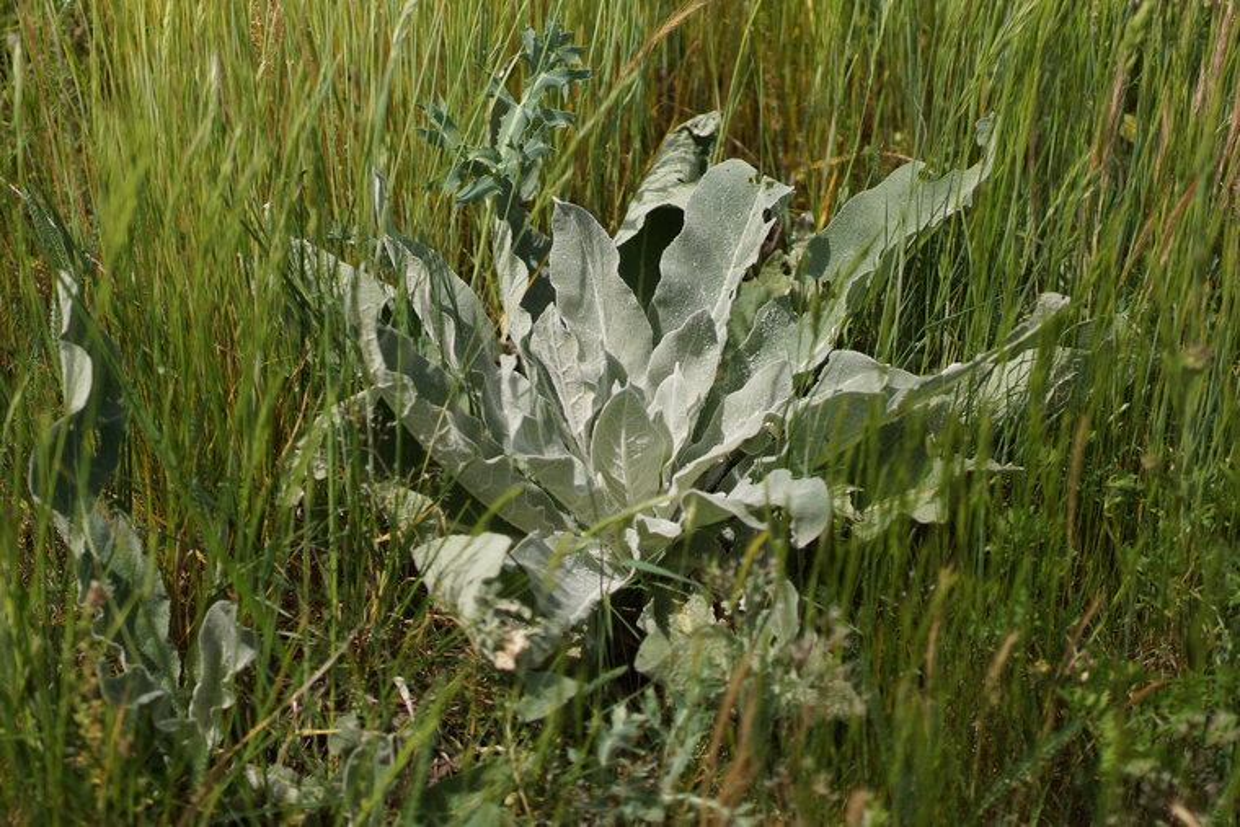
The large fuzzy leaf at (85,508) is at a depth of 126cm.
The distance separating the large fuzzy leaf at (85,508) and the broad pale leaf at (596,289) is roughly 45cm.
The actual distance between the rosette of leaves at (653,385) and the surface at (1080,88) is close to 45cm.
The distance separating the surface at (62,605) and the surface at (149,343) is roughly 21cm.
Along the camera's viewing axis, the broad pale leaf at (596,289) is 154cm out.
